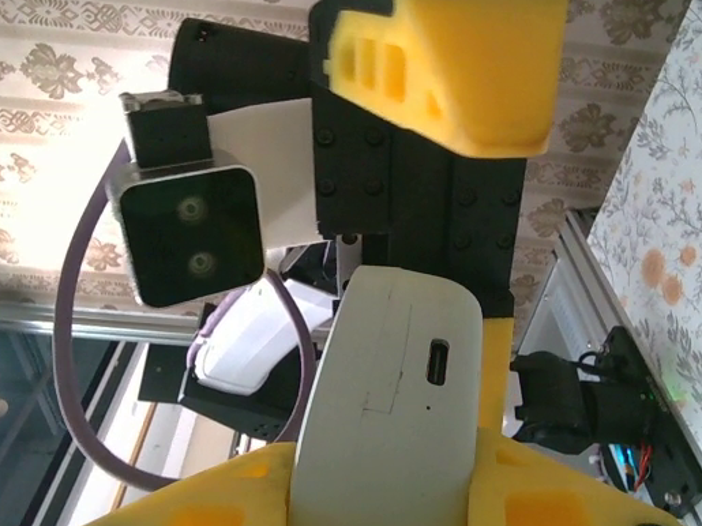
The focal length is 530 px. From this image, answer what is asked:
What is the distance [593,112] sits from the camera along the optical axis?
2.194 ft

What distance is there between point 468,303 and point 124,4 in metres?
0.660

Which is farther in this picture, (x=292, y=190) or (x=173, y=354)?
(x=173, y=354)

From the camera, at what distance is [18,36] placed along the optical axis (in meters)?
0.631

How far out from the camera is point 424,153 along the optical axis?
6.39 inches

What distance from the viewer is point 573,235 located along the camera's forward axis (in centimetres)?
73.4

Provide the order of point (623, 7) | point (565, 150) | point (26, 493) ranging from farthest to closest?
1. point (26, 493)
2. point (565, 150)
3. point (623, 7)

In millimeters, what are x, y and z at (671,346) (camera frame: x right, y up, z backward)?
(311, -81, -504)

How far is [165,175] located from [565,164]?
66.8 centimetres

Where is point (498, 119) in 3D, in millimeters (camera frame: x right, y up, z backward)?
(26, 25, -91)

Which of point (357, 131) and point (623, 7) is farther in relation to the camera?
point (623, 7)

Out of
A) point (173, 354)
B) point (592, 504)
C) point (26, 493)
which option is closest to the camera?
point (592, 504)

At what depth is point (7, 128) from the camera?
0.705 meters

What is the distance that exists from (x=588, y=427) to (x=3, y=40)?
0.779 meters

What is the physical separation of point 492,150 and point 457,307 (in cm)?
2.8

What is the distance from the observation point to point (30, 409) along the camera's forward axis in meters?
3.540

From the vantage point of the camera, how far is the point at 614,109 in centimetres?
66.6

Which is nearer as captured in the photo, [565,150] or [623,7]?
[623,7]

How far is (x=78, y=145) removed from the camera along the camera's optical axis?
0.718 meters

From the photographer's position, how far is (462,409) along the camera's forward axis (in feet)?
0.253

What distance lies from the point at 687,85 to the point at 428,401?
574 mm

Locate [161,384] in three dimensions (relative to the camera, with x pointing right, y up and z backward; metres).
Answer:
(-0.353, -0.228, -1.000)
